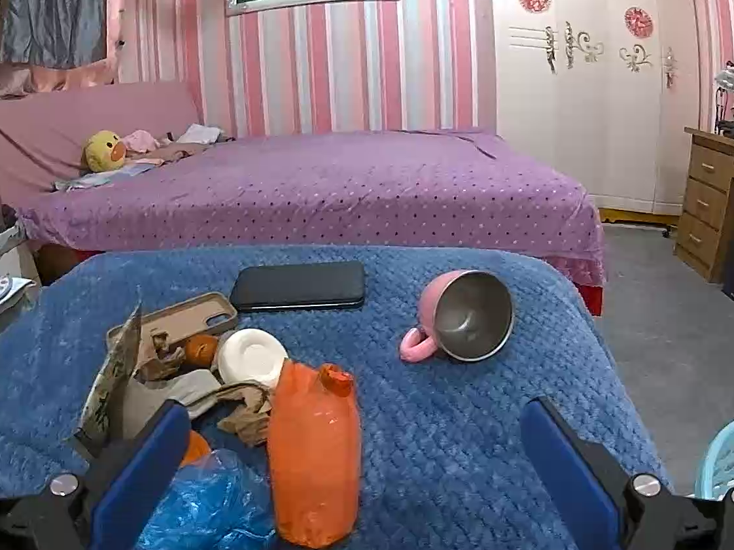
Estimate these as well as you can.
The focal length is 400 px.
**Is the left half of the image free of the white lid at x=252, y=356?**
No

**In a coordinate system for this image where y increases upward, would the orange plastic bottle at x=314, y=454 get a lower y value than the black phone at x=298, y=286?**
Yes

**Which direction, as seen by the camera, would carry the orange plastic bottle at x=314, y=454 toward the tipped pink mug at x=460, y=321 rather than away from it: left or right?**
Right

**Is it untrue that the tipped pink mug at x=460, y=321 is not right of the black phone at x=298, y=286?**
Yes

**Using screen coordinates where y increases downward, is the dy needed to move a cursor from the orange plastic bottle at x=314, y=454 to the tipped pink mug at x=460, y=321 positive or negative?**
Negative

